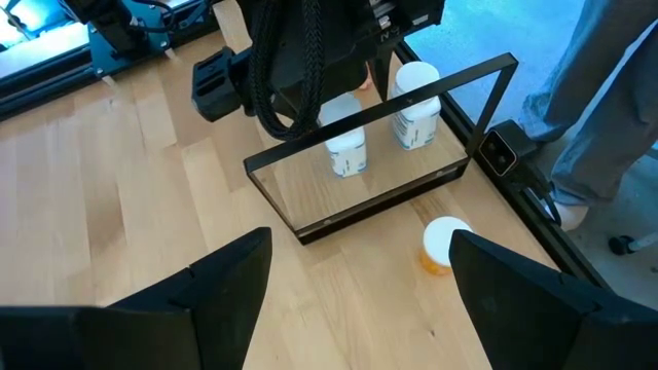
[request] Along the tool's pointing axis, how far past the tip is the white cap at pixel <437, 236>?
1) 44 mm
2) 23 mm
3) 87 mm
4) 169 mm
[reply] 4
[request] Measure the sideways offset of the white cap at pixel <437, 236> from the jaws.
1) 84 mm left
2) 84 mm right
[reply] 2
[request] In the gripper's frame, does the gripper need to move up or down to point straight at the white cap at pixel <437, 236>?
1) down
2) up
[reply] 1
